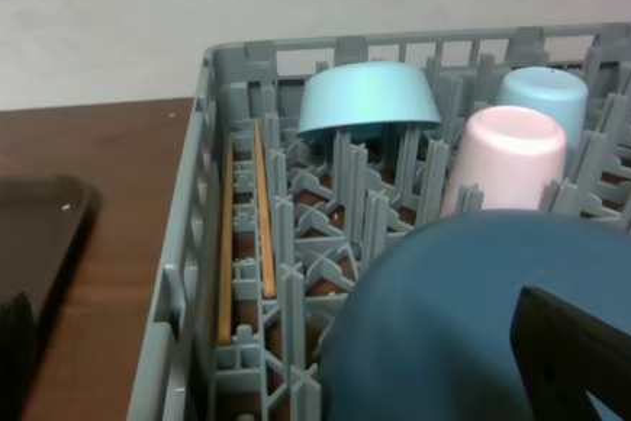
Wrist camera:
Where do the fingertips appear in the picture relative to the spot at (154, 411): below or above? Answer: above
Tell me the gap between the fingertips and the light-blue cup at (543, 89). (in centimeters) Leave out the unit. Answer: 31.3
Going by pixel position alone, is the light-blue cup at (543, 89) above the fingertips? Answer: yes
